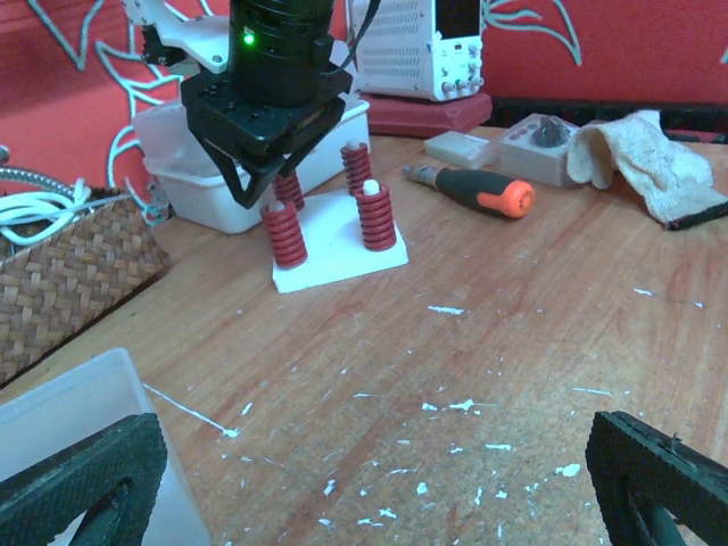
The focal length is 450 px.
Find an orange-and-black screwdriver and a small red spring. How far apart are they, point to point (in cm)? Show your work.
Orange-and-black screwdriver: at (481, 190), depth ≈ 42.6 cm
Small red spring: at (281, 224), depth ≈ 36.8 cm
Offset in the image plane ≈ 18.5 cm
Depth offset = 42.6 - 36.8 = 5.8 cm
Total distance = sqrt(offset in the image plane^2 + depth offset^2) = sqrt(18.5^2 + 5.8^2) = 19.4 cm
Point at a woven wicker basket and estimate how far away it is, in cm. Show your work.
Pixel: (64, 281)
Edges: (33, 246), (88, 323)
Apparent span = sqrt((88 - 33)^2 + (323 - 246)^2) = 95 px
Physical span ≈ 7.7 cm
Distance from the camera = focal length * physical span / apparent span = 450 * 7.7 / 95 = 36.5 cm
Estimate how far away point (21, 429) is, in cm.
23.4
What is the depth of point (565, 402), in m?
0.25
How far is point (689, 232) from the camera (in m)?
0.36
